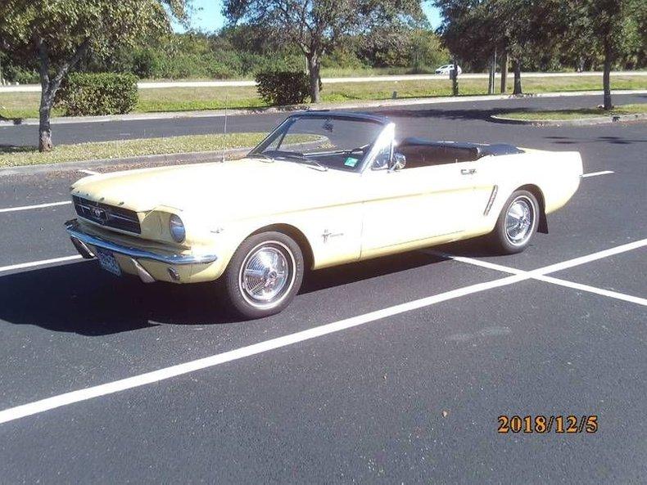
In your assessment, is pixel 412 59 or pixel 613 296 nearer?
pixel 613 296

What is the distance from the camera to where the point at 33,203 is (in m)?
9.63

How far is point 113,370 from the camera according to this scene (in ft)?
13.8

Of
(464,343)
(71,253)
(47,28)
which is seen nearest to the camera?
(464,343)

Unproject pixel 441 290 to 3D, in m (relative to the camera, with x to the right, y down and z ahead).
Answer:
(0.97, 0.40, 5.81)

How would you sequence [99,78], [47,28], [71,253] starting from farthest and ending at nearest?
[99,78] → [47,28] → [71,253]

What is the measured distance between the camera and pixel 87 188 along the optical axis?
525 centimetres

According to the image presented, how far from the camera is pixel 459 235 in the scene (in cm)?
623

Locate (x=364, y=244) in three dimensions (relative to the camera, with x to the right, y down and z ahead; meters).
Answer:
(0.31, 0.02, 5.46)

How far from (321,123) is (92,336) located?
2655 mm

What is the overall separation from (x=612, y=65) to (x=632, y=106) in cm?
323

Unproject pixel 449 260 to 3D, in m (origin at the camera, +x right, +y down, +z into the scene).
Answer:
(1.19, 0.17, 6.75)

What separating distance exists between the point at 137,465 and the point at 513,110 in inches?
1041

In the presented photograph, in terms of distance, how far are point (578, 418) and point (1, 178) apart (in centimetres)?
1067

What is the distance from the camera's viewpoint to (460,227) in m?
6.20

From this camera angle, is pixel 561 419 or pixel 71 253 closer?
pixel 561 419

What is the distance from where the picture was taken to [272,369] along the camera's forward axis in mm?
4270

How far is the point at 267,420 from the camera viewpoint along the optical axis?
12.0ft

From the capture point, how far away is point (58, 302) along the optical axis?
215 inches

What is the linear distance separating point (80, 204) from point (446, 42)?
3477 centimetres

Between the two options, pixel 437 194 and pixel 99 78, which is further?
pixel 99 78

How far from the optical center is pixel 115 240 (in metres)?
4.94

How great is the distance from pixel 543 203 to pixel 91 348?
4.51 metres
